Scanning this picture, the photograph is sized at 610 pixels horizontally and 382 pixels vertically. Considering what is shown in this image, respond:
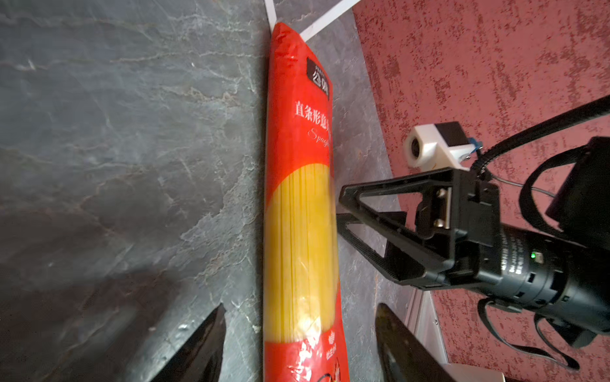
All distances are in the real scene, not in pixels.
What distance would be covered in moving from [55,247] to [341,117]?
0.910ft

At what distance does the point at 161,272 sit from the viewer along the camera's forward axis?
104 mm

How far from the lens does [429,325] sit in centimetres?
45.9

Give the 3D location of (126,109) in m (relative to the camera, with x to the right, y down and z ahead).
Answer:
(-0.085, -0.037, 0.104)

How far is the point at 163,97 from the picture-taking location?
0.12 metres

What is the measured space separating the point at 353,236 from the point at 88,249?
0.19 meters

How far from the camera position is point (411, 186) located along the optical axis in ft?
0.53

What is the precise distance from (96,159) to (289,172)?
0.319 ft

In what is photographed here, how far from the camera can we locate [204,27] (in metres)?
0.15

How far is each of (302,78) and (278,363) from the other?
0.595 ft

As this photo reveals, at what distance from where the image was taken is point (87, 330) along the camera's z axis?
0.268ft

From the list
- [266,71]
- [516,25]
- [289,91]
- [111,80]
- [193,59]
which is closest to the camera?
[111,80]

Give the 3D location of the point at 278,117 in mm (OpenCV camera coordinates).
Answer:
(-19, -50, 160)

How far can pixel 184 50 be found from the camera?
0.13m

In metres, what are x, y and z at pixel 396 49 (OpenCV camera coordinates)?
(0.182, -0.264, 0.445)

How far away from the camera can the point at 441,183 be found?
15.2 centimetres

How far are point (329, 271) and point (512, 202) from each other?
443mm

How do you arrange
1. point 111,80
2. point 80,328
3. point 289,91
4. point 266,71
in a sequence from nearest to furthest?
point 80,328
point 111,80
point 289,91
point 266,71

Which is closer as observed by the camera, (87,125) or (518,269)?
(87,125)

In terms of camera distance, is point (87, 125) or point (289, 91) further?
point (289, 91)

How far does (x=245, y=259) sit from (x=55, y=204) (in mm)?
90

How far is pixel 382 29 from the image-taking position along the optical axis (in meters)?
0.45

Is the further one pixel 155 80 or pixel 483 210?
pixel 483 210
